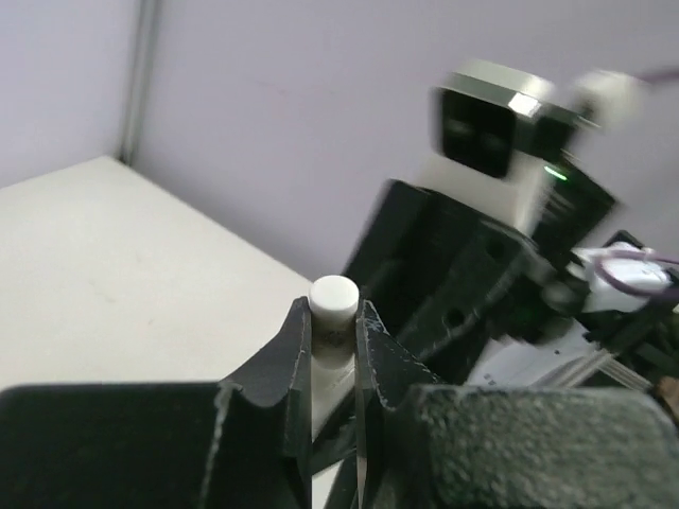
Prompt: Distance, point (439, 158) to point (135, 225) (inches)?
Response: Close to 27.5 inches.

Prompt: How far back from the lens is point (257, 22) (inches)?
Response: Depth: 27.9 inches.

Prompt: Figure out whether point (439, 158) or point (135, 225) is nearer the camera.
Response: It's point (439, 158).

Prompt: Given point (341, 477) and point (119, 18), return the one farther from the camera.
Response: Looks like point (119, 18).

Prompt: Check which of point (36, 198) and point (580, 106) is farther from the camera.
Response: Point (36, 198) is the more distant one.

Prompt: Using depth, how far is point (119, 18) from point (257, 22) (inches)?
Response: Estimated: 9.5 inches.

